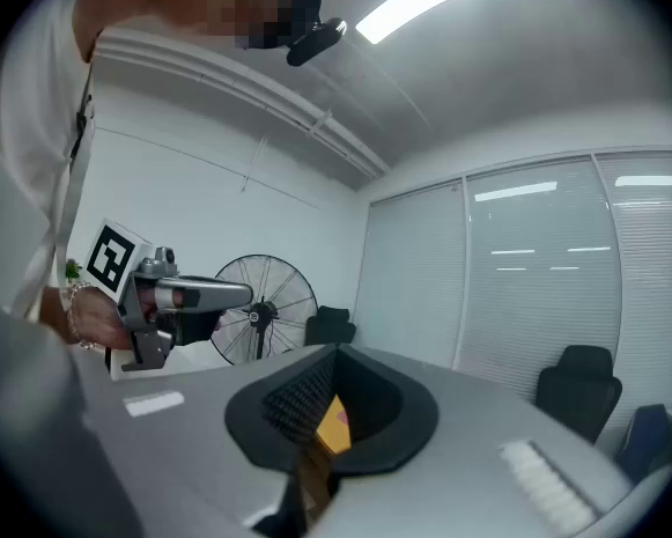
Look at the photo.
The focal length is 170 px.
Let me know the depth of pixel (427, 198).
149.1 cm
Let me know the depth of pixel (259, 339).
112.4 cm
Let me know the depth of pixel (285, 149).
178.0 cm
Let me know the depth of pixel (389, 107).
170.4 cm
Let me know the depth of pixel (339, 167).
225.5 cm
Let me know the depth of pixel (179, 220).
120.5 cm
